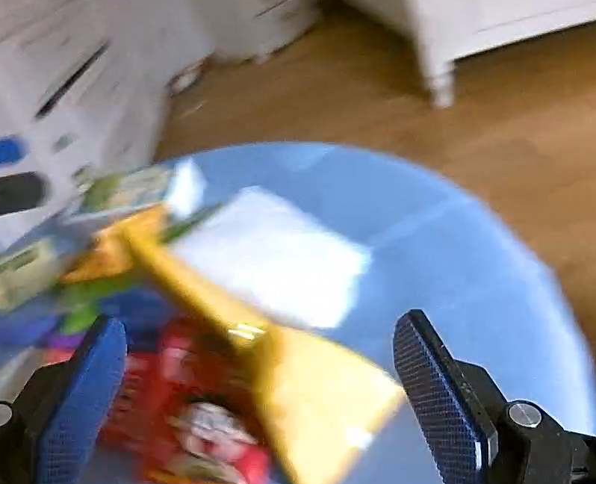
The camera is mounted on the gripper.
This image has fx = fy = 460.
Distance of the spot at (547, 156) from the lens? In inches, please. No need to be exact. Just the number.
44
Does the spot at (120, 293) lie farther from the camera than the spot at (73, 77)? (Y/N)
N.
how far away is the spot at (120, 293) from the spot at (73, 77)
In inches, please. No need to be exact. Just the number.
53
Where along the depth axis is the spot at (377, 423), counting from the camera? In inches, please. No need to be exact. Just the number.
8
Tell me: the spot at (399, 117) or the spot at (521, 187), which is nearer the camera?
spot at (521, 187)
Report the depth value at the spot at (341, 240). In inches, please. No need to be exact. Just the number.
11
